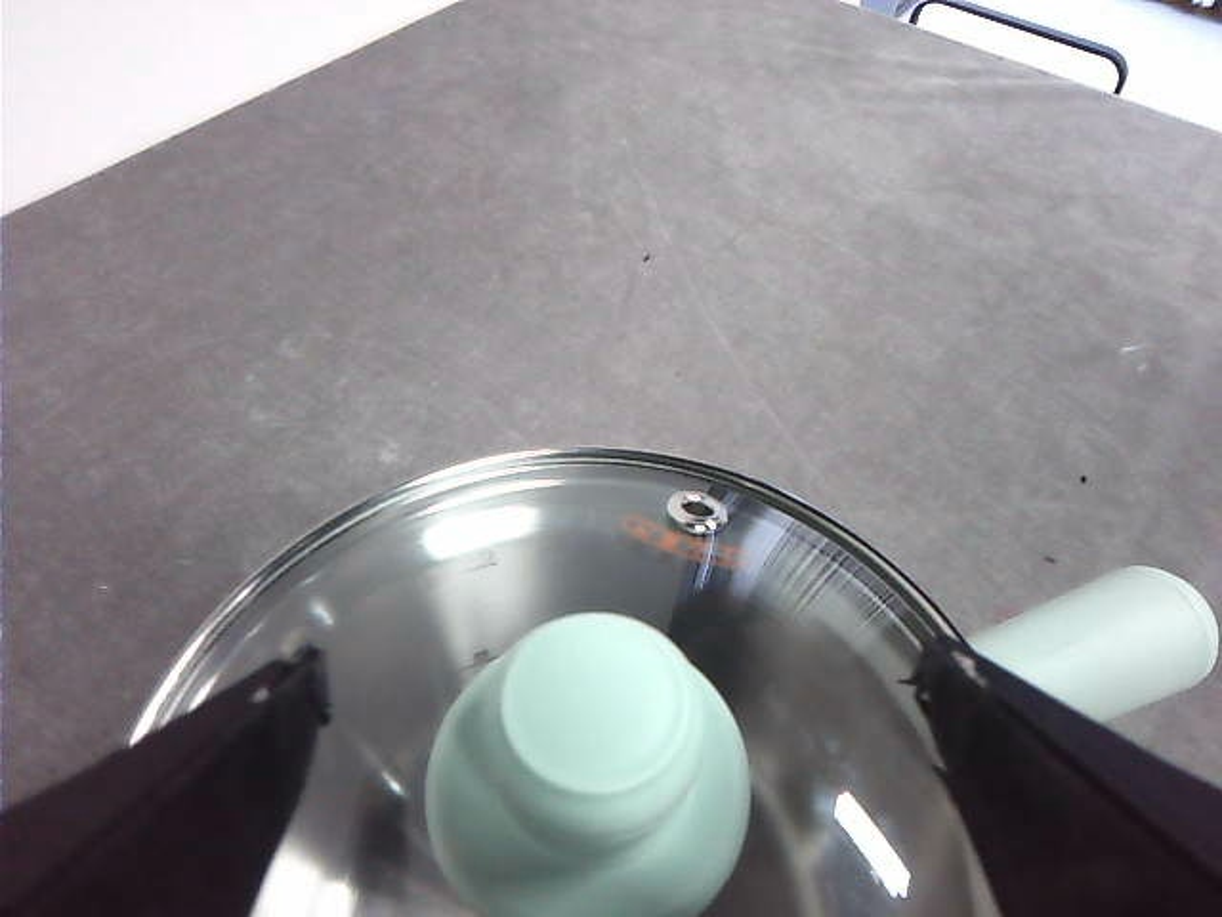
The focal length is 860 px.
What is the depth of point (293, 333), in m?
0.424
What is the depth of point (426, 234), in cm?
48.0
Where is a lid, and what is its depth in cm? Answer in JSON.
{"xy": [426, 581], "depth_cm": 16.2}
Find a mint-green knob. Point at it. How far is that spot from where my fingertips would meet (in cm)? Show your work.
Where the fingertips would meet: at (632, 667), depth ≈ 12.3 cm
Mint-green knob: at (587, 788), depth ≈ 10.9 cm
Ahead = object depth - fingertip depth = 10.9 - 12.3 = -1.4 cm
Right of the fingertips ≈ -0.6 cm
Down from the fingertips ≈ 1.1 cm
Straight-line distance = √(ahead² + right² + down²) = √((-1.4)² + (-0.6)² + 1.1²) = 1.9 cm
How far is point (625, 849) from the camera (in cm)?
11.6
